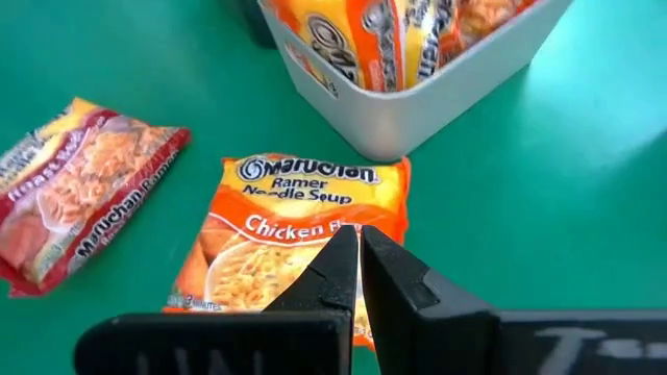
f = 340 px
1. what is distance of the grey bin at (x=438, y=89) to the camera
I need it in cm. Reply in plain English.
18.3 cm.
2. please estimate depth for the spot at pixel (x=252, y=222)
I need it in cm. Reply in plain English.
It's 19.0 cm away.
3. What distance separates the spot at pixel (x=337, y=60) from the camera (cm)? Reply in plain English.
Roughly 17.4 cm from the viewpoint.
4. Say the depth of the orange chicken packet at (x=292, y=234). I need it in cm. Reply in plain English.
It's roughly 18.3 cm from the lens.
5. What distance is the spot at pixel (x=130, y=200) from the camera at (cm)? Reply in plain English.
22.8 cm or so.
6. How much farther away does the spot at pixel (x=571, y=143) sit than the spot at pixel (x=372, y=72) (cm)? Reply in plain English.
Looks like 6.2 cm.
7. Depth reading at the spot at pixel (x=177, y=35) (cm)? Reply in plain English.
It's about 33.2 cm away.
